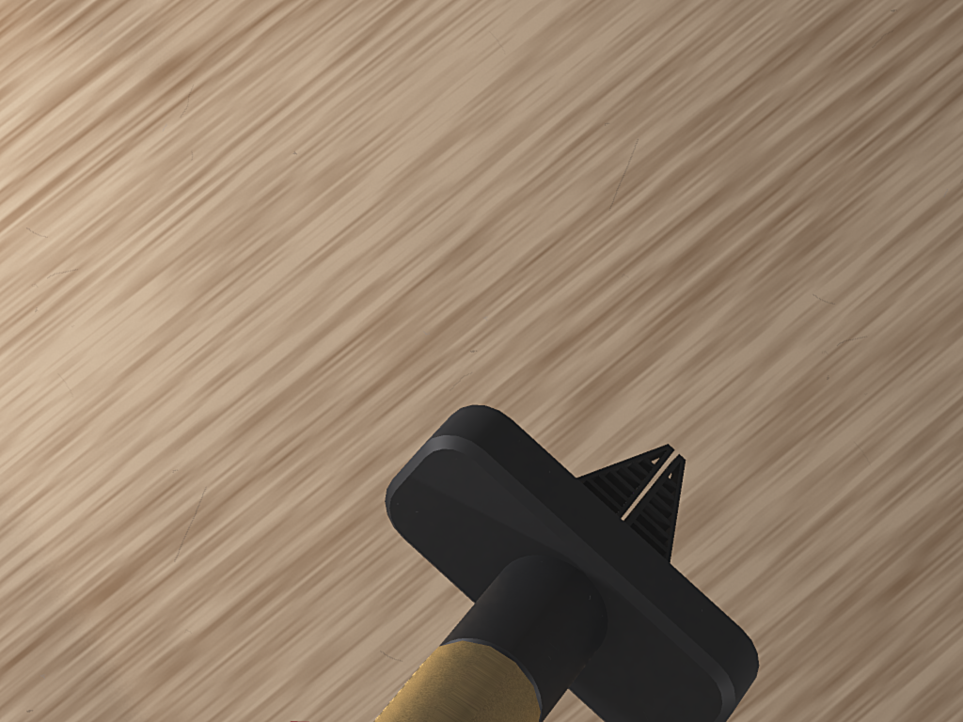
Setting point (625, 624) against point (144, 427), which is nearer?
point (625, 624)

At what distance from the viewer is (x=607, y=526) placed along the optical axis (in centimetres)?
108.9

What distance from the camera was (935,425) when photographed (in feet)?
4.488

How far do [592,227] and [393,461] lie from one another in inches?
5.28

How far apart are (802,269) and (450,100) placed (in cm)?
17.1

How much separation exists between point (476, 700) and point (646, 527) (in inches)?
6.04

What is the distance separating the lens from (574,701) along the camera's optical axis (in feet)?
4.395

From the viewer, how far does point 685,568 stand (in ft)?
4.440

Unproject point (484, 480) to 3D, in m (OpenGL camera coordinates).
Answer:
(0.001, -0.040, -1.080)

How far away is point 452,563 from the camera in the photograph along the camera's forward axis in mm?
1101

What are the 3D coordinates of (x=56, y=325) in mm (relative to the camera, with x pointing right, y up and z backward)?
(-183, 15, -1380)

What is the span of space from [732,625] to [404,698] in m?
0.139

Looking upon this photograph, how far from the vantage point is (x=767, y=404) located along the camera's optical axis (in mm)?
1370

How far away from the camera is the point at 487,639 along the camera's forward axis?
1.034 metres

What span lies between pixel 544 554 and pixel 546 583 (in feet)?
0.066

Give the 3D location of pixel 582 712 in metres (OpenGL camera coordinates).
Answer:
(0.042, -0.147, -1.338)

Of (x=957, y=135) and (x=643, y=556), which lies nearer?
(x=643, y=556)

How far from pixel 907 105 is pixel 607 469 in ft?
1.087

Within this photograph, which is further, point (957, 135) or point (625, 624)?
point (957, 135)

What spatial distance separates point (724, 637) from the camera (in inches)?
42.80

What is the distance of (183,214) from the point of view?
139.2 cm
